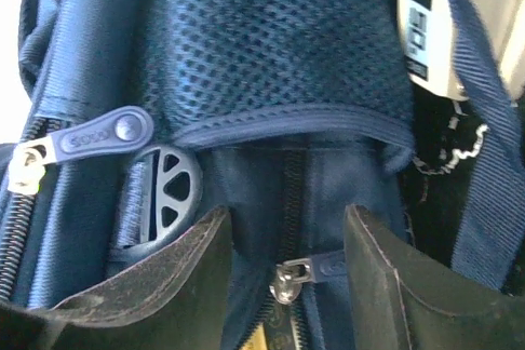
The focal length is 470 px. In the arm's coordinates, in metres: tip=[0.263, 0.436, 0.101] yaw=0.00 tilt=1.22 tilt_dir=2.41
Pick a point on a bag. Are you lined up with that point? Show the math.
Bag: at (216, 82)
Where the gripper would land if it went straight down: (271, 210)
Error right in the picture ≈ -0.001 m
Error up in the picture ≈ 0.041 m
Picture right, in the arm's axes = (cos(yaw), sin(yaw)) = (cos(0.00), sin(0.00)) = (1.000, 0.000)
Picture up, in the arm's axes = (-sin(yaw), cos(yaw)) = (0.000, 1.000)
Move = error right × picture right + error up × picture up = -0.001 × (1.000, 0.000) + 0.041 × (0.000, 1.000) = (-0.001, 0.041) m
Goal = tip + move = (0.263, 0.436) + (-0.001, 0.041) = (0.262, 0.477) m
Distance to move = √((-0.001)² + 0.041²) = 0.041 m
Lined up (within 0.02 m)? 0.041 ≥ 0.02, so no
